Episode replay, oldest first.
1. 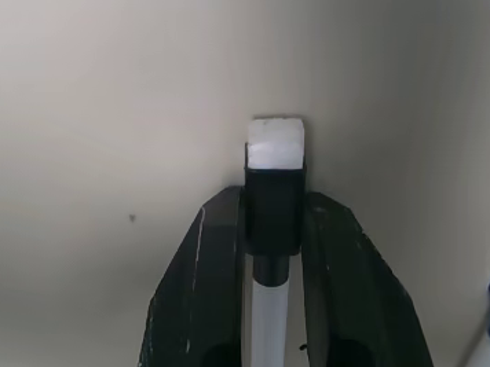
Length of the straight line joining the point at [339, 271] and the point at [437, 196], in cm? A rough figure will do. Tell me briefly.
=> roughly 4 centimeters
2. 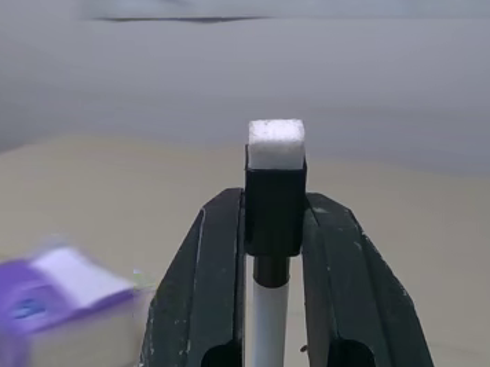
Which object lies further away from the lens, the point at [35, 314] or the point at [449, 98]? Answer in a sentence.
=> It's the point at [449, 98].
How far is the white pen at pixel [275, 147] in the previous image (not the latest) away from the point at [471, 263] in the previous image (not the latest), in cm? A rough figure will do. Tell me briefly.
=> Best guess: 6 centimeters.
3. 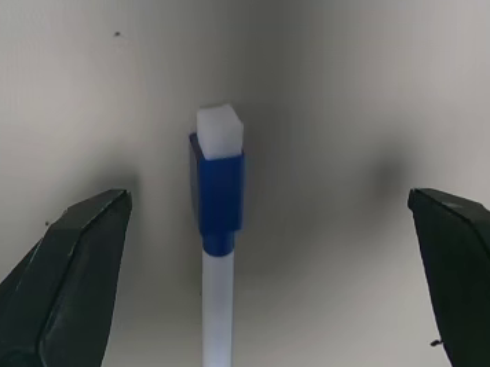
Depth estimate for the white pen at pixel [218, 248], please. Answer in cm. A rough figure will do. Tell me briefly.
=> Roughly 14 centimeters from the viewpoint.
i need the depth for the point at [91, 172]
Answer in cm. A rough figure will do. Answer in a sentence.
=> The point at [91, 172] sits about 12 centimeters away.
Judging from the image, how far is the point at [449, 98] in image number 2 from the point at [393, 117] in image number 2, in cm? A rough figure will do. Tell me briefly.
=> roughly 12 centimeters
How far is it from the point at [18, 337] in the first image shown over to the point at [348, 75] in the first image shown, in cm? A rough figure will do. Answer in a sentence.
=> I'd say 11 centimeters.
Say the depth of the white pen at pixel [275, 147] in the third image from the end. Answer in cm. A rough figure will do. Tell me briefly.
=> Depth: 11 centimeters.
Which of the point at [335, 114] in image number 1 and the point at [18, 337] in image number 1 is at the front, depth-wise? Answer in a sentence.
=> That's the point at [335, 114] in image number 1.
